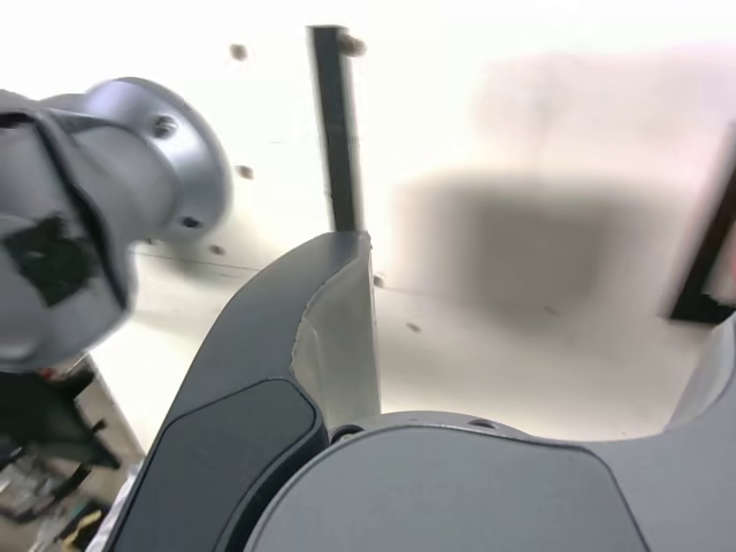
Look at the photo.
Question: How far away does the surface at (155, 24) sit from the point where this was shot (meters)? No need to be exact. Answer in a sentence.
Answer: The camera is separated from the surface at (155, 24) by 0.24 metres.

Question: How far away does the surface at (407, 152) sit from the point where this was shot (meters)? No need to be exact. Answer in a sentence.
Answer: The camera is separated from the surface at (407, 152) by 0.23 metres.

Question: How far away does the surface at (188, 197) sit from the point where this was shot (meters)? No need to be exact. Answer in a sentence.
Answer: The camera is separated from the surface at (188, 197) by 0.27 metres.

Question: How far away does the surface at (93, 145) sit from the point where this was shot (meters)? No need to be exact. Answer in a sentence.
Answer: The camera is separated from the surface at (93, 145) by 0.23 metres.

Question: How far away does the surface at (687, 51) sit from the point where this was shot (meters)? No need to be exact. Answer in a sentence.
Answer: The camera is separated from the surface at (687, 51) by 0.18 metres.

Question: How far away does the surface at (175, 242) sit from the point where this was shot (meters)? No need to be exact. Answer in a sentence.
Answer: The camera is separated from the surface at (175, 242) by 0.32 metres.

Question: Give the 3D distance separating the surface at (52, 137) and the surface at (155, 24). Measure in meters. No need to be exact. Answer in a sentence.
Answer: The direct distance between the surface at (52, 137) and the surface at (155, 24) works out to 0.09 metres.

